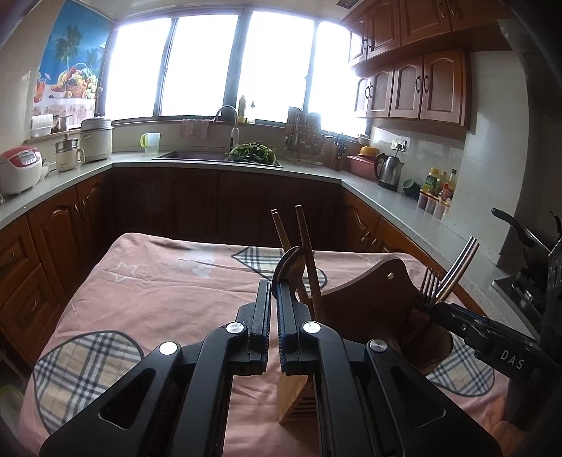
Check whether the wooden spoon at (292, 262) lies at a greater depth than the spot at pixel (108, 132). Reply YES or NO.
NO
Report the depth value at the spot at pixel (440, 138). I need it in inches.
The camera is separated from the spot at pixel (440, 138) by 36.6 in.
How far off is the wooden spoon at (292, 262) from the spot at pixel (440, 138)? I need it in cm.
The vector from the spot at pixel (440, 138) to the wooden spoon at (292, 262) has a length of 143.1 cm.
